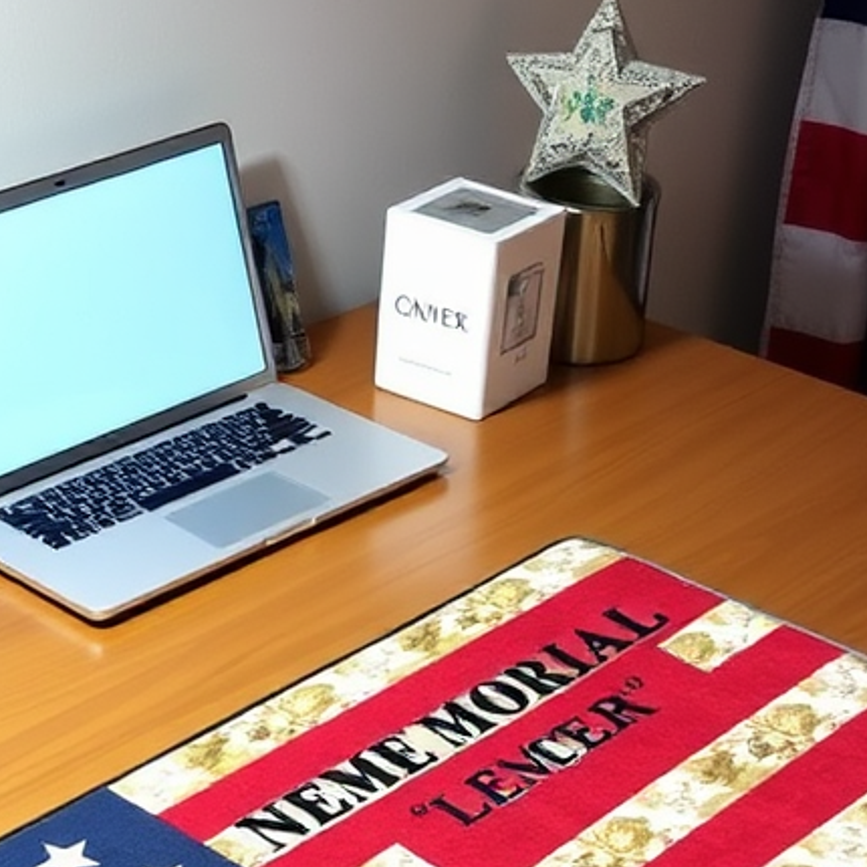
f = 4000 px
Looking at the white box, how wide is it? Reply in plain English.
I'd put it at 0.12 metres.
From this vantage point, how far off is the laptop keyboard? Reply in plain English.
Close to 2.69 metres.
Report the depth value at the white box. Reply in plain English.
It's about 2.77 metres away.
